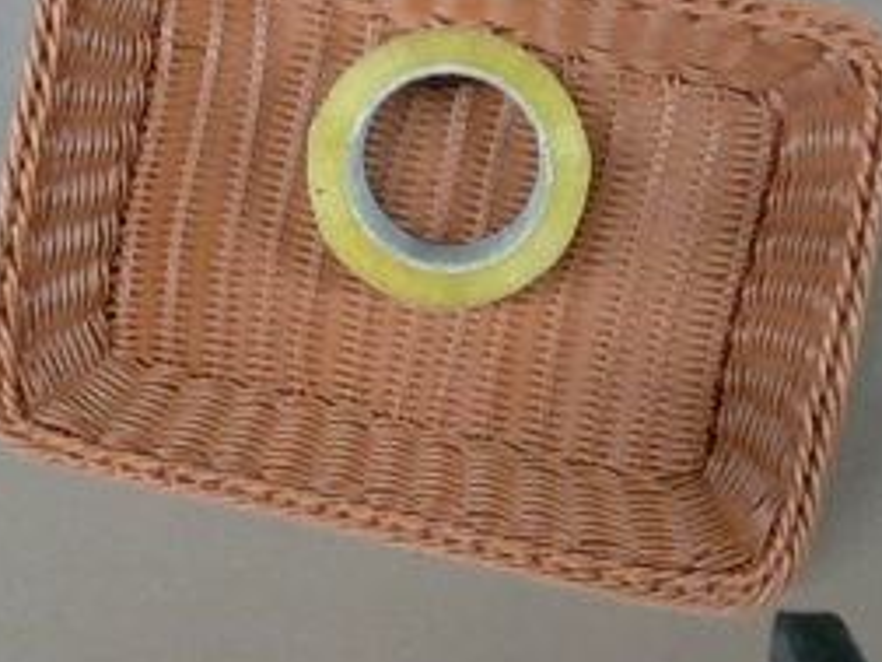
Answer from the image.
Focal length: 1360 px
- Find the true width of the tape.
Options: 0.047 m | 0.073 m | 0.113 m | 0.031 m
- 0.113 m
- need distance the basket near (47, 162) to the tape near (449, 169)
Options: 0.170 m | 0.309 m | 0.093 m
- 0.170 m
